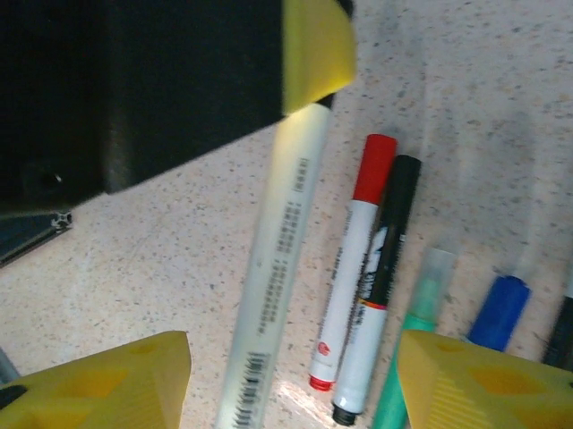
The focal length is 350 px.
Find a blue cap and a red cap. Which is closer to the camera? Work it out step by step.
Blue cap: pixel (508, 295), depth ≈ 15.3 cm
Red cap: pixel (379, 154), depth ≈ 19.1 cm
Depths: 15.3 < 19.1
Closer: blue cap
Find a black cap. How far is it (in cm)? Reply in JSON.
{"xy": [345, 416], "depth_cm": 18.1}
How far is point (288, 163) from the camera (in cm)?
10.0
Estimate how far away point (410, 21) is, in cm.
20.8
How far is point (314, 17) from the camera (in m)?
0.074
